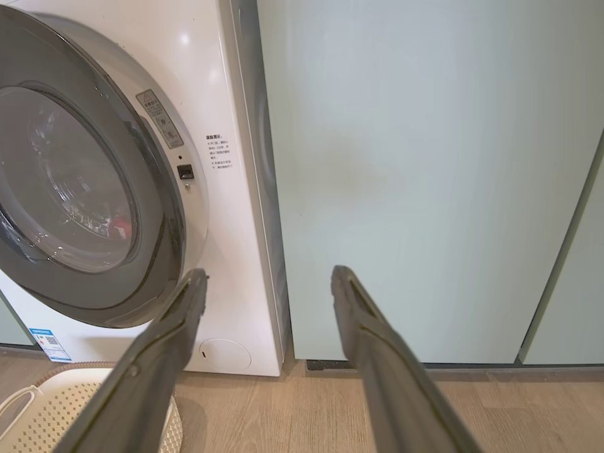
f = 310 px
Of the two, the spot at (x=562, y=97) and the spot at (x=565, y=333), which one is farther back? Answer: spot at (x=565, y=333)
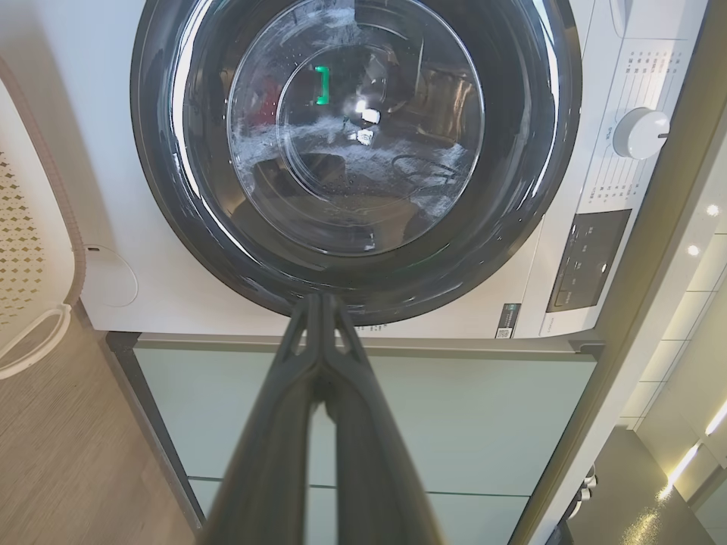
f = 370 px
Of the two, the spot at (x=497, y=200) and the spot at (x=98, y=487), which one is farther back? Answer: spot at (x=98, y=487)
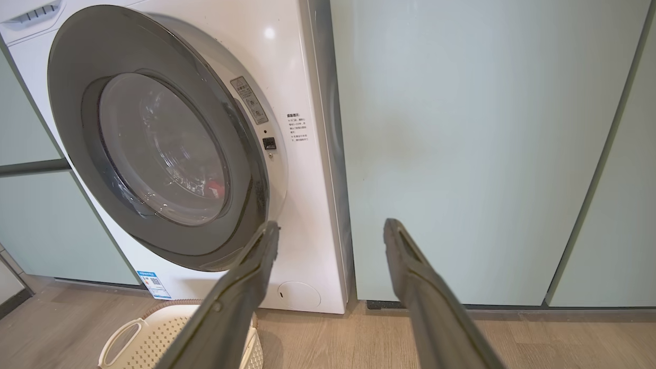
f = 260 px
Of the two, the spot at (x=329, y=316) and the spot at (x=236, y=234), which one is farther back? Answer: spot at (x=329, y=316)
